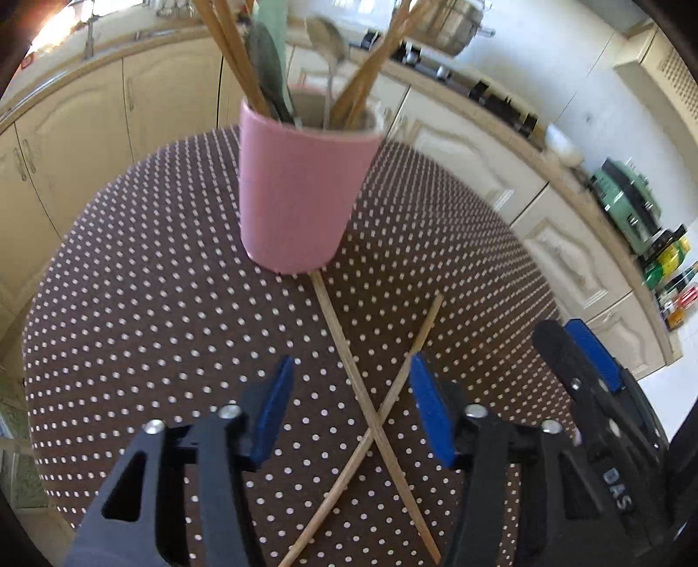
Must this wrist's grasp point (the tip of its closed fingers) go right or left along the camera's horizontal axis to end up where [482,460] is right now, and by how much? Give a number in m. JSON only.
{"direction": "right", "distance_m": 0.034}

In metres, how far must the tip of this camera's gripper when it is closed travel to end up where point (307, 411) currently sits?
0.051

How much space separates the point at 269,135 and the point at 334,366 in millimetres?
142

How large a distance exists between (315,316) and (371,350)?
4.6cm

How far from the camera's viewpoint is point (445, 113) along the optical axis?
519mm

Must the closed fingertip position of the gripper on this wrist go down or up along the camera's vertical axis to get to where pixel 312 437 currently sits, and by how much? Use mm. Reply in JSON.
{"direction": "down", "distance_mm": 53}

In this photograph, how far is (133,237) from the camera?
16.7 cm

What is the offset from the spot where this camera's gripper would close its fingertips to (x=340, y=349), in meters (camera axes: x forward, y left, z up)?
(0.048, 0.007, -0.004)

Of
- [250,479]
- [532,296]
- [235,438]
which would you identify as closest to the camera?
[235,438]

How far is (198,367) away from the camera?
14.3 cm

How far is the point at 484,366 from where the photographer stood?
8.08 inches

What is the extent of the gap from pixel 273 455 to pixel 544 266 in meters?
0.773

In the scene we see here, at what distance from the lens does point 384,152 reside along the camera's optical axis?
1.099 ft

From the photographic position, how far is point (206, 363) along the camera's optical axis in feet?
0.478

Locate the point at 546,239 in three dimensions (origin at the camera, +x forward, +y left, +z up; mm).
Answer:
(561, -513, 138)

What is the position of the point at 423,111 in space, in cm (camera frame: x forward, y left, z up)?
(54.6, -18.1, 45.3)

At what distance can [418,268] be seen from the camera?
238mm

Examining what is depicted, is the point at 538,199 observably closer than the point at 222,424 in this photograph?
No

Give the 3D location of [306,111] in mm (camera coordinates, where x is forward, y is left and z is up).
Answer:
(148, 30, 120)

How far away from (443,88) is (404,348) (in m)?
0.624

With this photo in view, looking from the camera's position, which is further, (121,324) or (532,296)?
(532,296)

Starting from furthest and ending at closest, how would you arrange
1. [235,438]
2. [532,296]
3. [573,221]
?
[573,221]
[532,296]
[235,438]

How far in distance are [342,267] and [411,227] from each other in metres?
0.096

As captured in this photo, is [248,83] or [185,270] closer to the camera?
[248,83]

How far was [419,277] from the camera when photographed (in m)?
0.233

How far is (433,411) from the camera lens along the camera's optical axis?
8.4cm

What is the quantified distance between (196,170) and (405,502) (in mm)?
337
